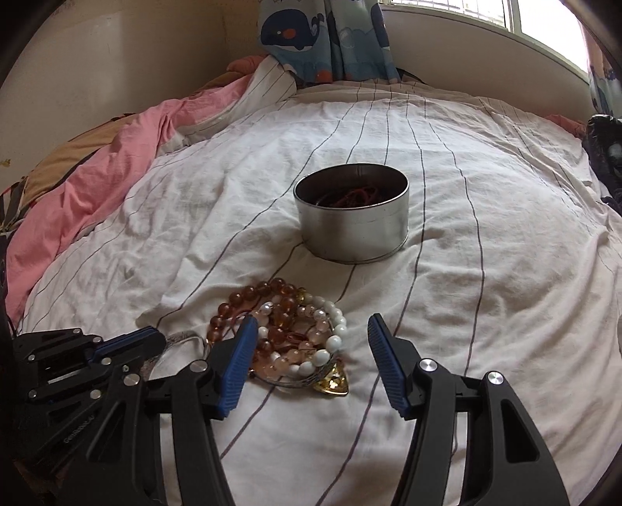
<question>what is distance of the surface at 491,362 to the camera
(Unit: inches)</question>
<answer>4.3 inches.</answer>
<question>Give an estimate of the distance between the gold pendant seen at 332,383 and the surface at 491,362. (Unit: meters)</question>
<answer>0.102 meters.</answer>
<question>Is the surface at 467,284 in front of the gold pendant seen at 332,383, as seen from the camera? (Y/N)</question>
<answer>N.</answer>
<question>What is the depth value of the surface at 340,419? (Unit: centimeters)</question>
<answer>10.8 centimeters.</answer>
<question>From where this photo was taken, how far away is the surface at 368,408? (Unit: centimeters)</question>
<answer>11.1 centimeters.</answer>
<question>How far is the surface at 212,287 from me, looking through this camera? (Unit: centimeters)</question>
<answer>17.3 centimeters.</answer>
